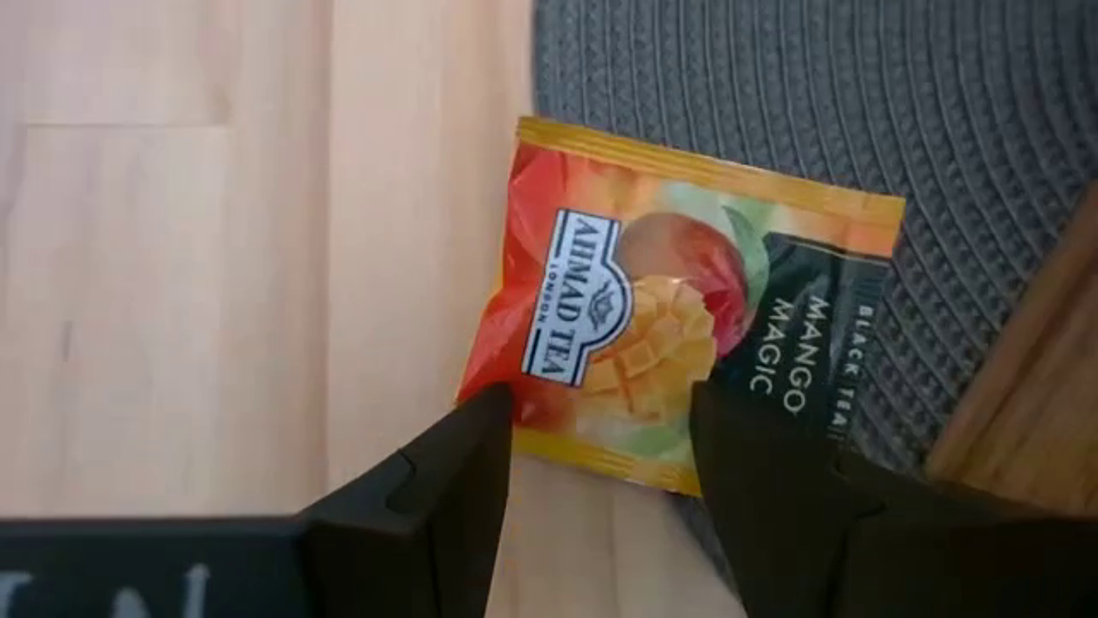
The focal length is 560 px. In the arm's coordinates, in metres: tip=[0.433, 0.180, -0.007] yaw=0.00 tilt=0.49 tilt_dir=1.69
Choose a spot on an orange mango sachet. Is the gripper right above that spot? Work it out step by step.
Orange mango sachet: at (678, 327)
Spot straight below the gripper: (604, 410)
Gap right in the picture ≈ 0.013 m
Gap up in the picture ≈ 0.015 m
Picture right, in the arm's axes = (cos(yaw), sin(yaw)) = (cos(0.00), sin(0.00)) = (1.000, 0.000)
Picture up, in the arm's axes = (-sin(yaw), cos(yaw)) = (0.000, 1.000)
Move = gap right × picture right + gap up × picture up = 0.013 × (1.000, 0.000) + 0.015 × (0.000, 1.000) = (0.013, 0.015) m
New position = tip + move = (0.433, 0.180) + (0.013, 0.015) = (0.446, 0.195) m
Length of the move = √(0.013² + 0.015²) = 0.01985 m
Lined up (within 0.02 m)? 0.01985 < 0.02, so yes
